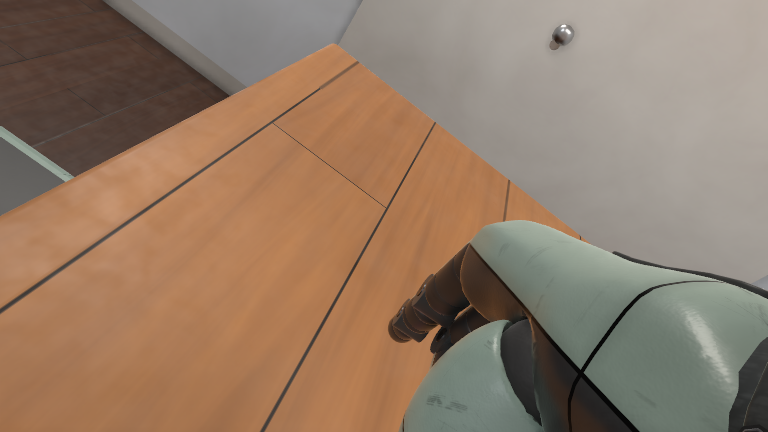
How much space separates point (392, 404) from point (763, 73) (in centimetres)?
134.8

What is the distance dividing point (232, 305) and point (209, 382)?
0.179 ft

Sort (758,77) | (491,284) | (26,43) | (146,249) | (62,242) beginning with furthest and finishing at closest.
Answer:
(26,43) > (758,77) > (146,249) > (62,242) > (491,284)

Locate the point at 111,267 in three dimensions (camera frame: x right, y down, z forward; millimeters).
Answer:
(-168, 32, 271)

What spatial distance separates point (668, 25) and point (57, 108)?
5.350 ft

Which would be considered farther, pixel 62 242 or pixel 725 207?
pixel 725 207

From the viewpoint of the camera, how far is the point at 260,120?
1.462ft

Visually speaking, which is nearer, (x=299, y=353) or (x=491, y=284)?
(x=491, y=284)

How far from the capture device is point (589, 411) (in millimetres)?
61

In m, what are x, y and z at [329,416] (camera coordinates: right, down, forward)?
(-0.036, 0.131, 0.287)

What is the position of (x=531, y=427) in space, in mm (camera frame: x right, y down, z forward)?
(26, 38, 79)

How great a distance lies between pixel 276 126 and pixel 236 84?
1290mm

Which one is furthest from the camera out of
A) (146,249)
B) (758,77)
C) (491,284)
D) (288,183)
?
(758,77)

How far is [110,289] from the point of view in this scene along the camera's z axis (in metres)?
0.262

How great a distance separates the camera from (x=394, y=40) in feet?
4.402

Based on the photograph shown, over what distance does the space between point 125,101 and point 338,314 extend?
132.3 cm

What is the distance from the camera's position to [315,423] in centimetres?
27.9

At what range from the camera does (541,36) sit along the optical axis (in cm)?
122.1

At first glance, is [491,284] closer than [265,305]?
Yes

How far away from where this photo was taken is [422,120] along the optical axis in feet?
2.173

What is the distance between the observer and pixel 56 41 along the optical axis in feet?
4.405

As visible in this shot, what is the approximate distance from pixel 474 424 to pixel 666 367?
0.037 metres

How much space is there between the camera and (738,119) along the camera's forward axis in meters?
1.187
